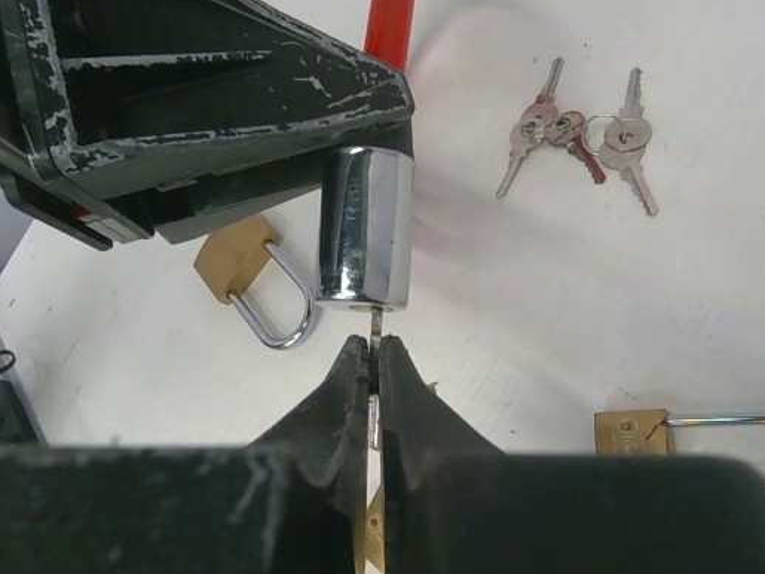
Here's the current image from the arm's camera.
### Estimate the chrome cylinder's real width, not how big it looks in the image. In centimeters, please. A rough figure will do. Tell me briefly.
Just about 2 centimetres.

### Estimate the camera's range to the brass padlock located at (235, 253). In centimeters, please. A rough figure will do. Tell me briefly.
About 37 centimetres.

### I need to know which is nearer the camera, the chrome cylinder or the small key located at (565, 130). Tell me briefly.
The chrome cylinder, I think.

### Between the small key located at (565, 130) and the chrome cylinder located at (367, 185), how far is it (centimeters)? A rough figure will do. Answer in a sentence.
The distance is about 17 centimetres.

